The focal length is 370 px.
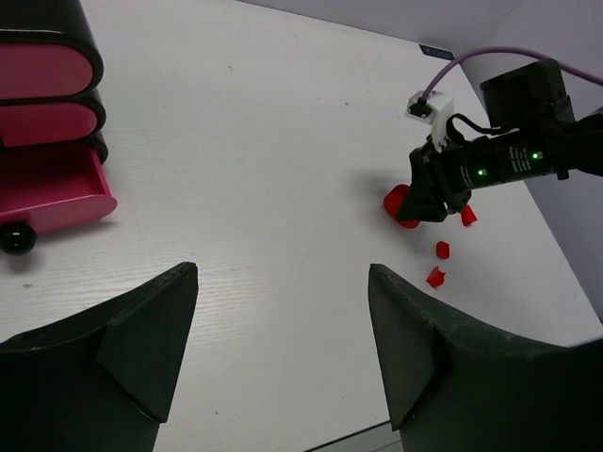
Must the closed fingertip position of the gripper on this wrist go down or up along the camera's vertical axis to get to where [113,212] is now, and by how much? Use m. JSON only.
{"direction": "up", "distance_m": 0.036}

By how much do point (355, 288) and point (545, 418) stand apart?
0.44 m

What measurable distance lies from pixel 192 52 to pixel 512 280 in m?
0.63

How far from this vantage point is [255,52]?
61.2 centimetres

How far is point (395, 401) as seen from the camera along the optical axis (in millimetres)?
108

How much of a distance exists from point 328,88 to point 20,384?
2.145ft

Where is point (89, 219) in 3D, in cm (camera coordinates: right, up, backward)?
(-21.4, 1.0, -38.4)

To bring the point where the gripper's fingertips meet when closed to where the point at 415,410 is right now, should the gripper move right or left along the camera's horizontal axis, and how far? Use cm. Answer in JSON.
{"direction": "right", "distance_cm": 3.5}

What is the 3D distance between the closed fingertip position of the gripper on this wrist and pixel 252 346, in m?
0.28

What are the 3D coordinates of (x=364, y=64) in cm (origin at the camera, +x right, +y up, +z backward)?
(13.6, 32.3, -71.9)

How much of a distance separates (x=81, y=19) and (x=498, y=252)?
656 millimetres

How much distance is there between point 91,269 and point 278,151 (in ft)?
0.95

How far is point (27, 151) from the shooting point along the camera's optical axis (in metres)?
0.38

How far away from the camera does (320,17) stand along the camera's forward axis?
0.72m

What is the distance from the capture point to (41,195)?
1.233ft

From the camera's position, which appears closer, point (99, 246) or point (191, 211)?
point (99, 246)

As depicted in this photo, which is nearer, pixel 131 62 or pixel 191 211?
pixel 191 211

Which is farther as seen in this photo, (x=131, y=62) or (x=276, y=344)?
(x=131, y=62)

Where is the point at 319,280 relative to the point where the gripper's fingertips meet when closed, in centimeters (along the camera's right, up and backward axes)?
(3.8, -4.7, -32.1)

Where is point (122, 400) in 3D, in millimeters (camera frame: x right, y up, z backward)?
(-41, -41, -88)

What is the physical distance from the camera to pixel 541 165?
1.260 ft

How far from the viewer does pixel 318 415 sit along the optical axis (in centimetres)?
39.8

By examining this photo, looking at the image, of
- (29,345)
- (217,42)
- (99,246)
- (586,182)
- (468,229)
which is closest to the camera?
(29,345)

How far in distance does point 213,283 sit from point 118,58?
33.9 cm

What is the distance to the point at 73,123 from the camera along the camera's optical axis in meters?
0.34

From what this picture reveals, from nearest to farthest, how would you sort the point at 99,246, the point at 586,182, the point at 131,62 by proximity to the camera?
1. the point at 99,246
2. the point at 131,62
3. the point at 586,182

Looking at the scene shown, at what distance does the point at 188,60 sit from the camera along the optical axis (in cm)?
54.5
